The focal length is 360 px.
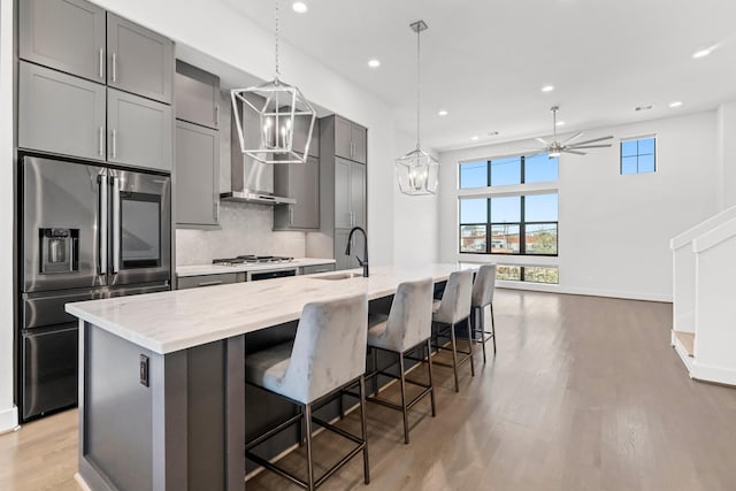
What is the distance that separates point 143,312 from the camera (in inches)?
63.0

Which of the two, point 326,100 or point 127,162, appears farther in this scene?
point 326,100

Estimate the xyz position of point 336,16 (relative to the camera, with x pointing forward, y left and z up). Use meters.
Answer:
(3.54, 0.31, 2.26)

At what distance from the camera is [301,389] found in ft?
4.93

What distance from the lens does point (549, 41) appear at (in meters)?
4.00

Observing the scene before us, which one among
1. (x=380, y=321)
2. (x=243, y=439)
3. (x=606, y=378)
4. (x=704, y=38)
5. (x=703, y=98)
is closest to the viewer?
(x=243, y=439)

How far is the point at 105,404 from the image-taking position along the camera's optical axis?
1562 millimetres

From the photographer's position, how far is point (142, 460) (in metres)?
1.35

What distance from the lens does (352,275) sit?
10.6 feet

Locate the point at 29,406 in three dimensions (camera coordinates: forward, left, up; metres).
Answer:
(2.29, 2.17, -1.03)

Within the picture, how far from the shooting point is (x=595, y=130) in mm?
7148

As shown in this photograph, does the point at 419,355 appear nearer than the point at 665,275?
Yes

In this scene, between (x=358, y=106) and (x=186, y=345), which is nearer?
(x=186, y=345)

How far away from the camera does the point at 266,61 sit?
3766 millimetres

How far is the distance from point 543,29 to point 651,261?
5162 mm

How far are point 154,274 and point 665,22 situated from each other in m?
5.38

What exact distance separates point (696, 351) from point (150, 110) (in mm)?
5011

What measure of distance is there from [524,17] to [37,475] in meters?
5.01

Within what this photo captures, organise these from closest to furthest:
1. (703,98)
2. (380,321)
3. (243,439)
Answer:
(243,439) → (380,321) → (703,98)

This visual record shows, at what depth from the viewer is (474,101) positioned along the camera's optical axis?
5812 mm

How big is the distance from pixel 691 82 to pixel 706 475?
18.1 feet

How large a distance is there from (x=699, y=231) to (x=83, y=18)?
241 inches

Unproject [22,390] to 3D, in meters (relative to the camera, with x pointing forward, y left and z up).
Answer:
(2.27, 2.19, -0.92)
